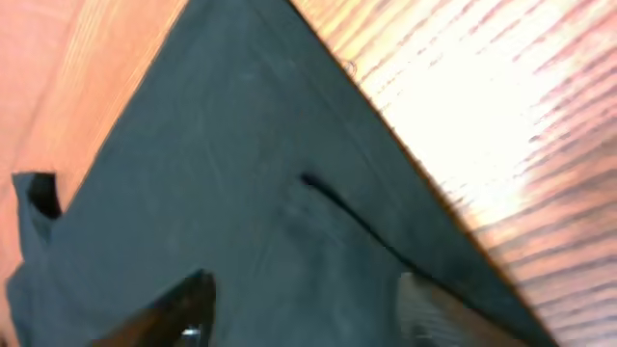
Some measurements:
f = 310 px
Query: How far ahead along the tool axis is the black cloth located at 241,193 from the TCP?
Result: about 11.6 cm
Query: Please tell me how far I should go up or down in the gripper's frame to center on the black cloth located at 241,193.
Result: down by 3.0 cm
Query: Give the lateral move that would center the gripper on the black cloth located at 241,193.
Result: left by 4.4 cm
